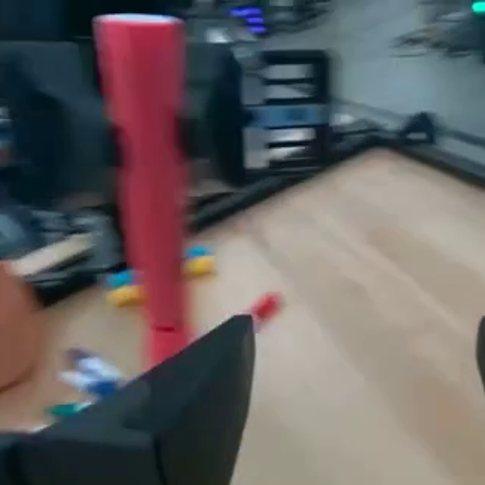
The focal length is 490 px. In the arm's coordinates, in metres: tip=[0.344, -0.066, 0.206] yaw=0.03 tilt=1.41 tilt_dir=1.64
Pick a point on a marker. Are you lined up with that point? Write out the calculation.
Marker: pixel (146, 194)
Where the gripper would land if lowered vertically: below the picture
Offset right in the picture ≈ -0.052 m
Offset up in the picture ≈ 0.045 m
Picture right, in the arm's axes = (cos(yaw), sin(yaw)) = (cos(0.03), sin(0.03)) = (1.000, 0.030)
Picture up, in the arm's axes = (-sin(yaw), cos(yaw)) = (-0.030, 1.000)
Move = offset right · picture right + offset up · picture up = -0.052 · (1.000, 0.030) + 0.045 · (-0.030, 1.000) = (-0.053, 0.043) m
New position = tip + move = (0.344, -0.066) + (-0.053, 0.043) = (0.291, -0.023) m
Distance to move = √((-0.053)² + 0.043²) = 0.068 m
Lined up (within 0.02 m)? 0.068 ≥ 0.02, so no
